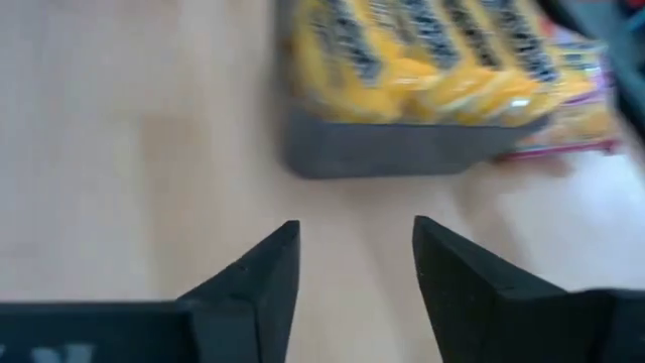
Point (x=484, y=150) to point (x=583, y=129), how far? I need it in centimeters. 13.3 cm.
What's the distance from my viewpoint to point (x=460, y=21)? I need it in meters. 0.209 m.
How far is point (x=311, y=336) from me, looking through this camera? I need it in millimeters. 199 mm.
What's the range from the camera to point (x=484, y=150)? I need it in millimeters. 244 mm.
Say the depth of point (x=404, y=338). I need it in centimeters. 21.2 cm.
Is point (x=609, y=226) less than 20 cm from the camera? Nope.
